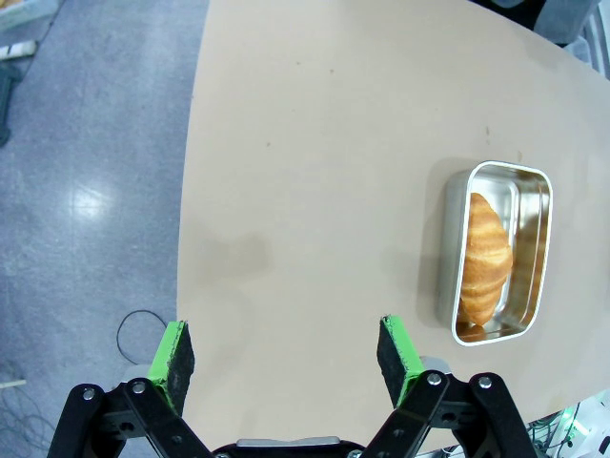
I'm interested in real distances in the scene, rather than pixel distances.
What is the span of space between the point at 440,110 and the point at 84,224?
124.8 cm

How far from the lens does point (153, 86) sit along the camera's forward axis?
43.35 inches

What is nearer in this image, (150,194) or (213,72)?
(213,72)

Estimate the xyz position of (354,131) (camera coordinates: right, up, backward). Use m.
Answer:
(0.056, 0.103, -0.326)

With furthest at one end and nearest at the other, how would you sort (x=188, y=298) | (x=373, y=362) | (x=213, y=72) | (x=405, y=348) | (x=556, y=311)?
(x=556, y=311)
(x=373, y=362)
(x=188, y=298)
(x=213, y=72)
(x=405, y=348)

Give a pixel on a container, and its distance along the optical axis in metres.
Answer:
[528,192], 0.336 metres

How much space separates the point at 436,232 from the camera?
353 millimetres

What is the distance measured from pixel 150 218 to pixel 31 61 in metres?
0.897

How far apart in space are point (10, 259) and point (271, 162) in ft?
4.697

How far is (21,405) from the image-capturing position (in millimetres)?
1197

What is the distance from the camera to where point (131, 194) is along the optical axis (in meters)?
1.143

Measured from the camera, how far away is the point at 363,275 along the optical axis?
0.348 metres

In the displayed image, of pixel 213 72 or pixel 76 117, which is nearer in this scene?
pixel 213 72

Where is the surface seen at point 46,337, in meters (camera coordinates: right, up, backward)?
(-1.081, -0.434, -1.169)

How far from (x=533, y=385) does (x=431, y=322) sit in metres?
0.257

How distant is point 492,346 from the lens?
38.9cm

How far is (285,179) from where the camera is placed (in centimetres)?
32.4

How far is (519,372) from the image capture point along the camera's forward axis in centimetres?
40.6
